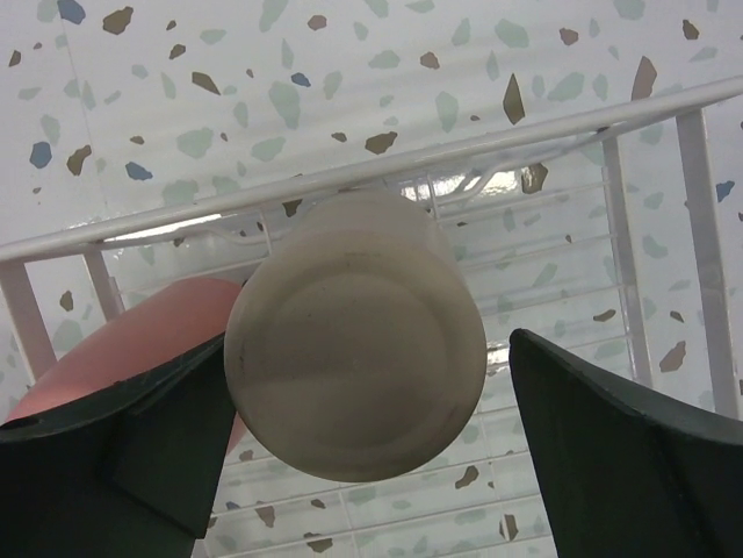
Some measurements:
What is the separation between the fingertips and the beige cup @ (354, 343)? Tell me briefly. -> The beige cup @ (354, 343) is 4.8 cm away.
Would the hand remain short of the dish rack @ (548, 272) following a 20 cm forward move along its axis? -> no
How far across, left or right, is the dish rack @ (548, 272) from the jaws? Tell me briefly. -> 10.3 cm to the right, approximately.
